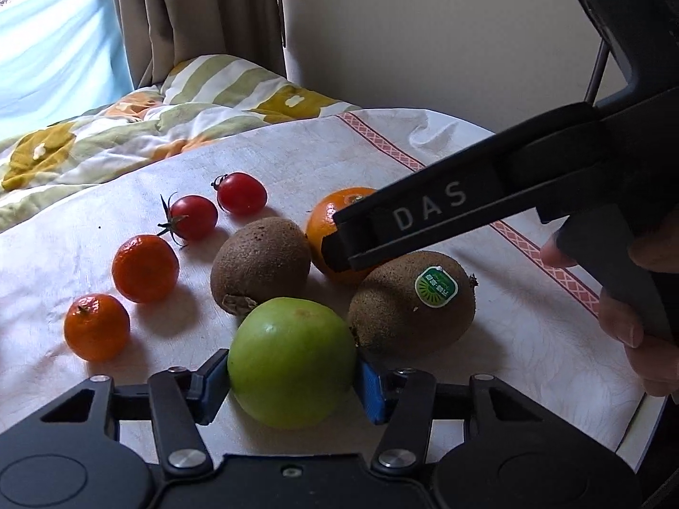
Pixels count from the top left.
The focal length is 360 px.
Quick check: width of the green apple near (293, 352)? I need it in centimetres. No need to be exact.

5cm.

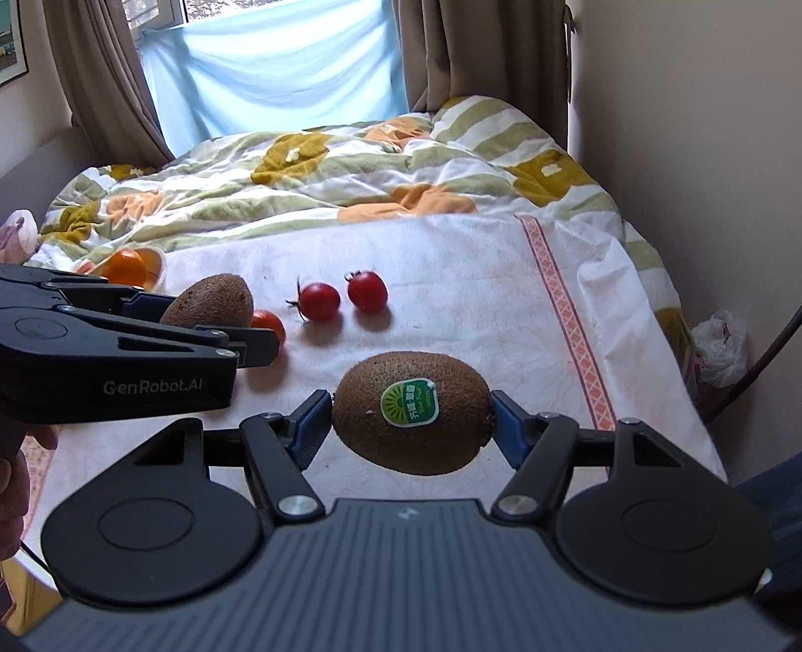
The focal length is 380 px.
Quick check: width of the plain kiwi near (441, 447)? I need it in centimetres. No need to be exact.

5cm.

